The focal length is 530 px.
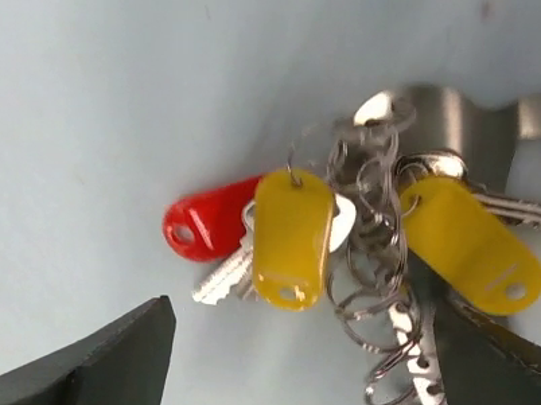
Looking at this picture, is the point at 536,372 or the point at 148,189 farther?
the point at 148,189

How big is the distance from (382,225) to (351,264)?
1.9 centimetres

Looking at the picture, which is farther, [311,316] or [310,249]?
[311,316]

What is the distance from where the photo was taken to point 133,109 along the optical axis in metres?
0.17

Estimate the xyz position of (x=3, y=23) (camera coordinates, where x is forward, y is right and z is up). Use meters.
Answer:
(0.176, -0.083, 0.056)

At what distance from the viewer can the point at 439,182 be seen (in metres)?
0.14

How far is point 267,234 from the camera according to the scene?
152 mm

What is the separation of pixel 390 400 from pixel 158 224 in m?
0.10

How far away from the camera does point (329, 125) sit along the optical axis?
15.7cm

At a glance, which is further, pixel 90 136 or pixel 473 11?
pixel 90 136

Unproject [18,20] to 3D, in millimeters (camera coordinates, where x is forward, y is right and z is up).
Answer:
(174, -78, 56)

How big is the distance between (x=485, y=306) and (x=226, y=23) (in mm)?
110

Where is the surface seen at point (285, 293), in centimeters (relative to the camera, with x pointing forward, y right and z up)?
(15.8, 0.5, -2.8)

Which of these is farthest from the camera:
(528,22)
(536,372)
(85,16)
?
(85,16)

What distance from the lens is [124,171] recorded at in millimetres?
176

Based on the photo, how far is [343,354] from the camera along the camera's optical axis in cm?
17.0

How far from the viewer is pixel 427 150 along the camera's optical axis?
150 mm

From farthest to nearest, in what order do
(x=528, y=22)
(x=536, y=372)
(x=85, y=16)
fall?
(x=85, y=16) → (x=528, y=22) → (x=536, y=372)

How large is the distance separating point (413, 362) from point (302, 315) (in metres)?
0.04

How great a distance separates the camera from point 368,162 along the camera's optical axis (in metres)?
0.15

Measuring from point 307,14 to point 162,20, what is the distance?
1.72 inches

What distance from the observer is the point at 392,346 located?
0.17m

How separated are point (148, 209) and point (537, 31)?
0.415 ft
